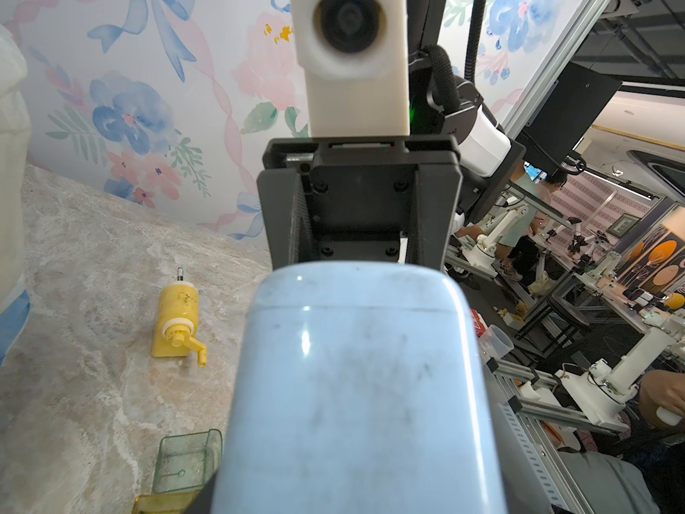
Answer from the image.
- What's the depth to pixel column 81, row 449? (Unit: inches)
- approx. 11.9 inches
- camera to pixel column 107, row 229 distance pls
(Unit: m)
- approx. 0.539 meters
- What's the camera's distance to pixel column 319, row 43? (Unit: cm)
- approx. 10.0 centimeters
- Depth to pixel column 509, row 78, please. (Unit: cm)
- approx. 59.4 centimeters
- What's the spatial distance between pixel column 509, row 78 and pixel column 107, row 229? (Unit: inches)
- approx. 32.8 inches
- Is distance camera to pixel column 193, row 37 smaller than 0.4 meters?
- no
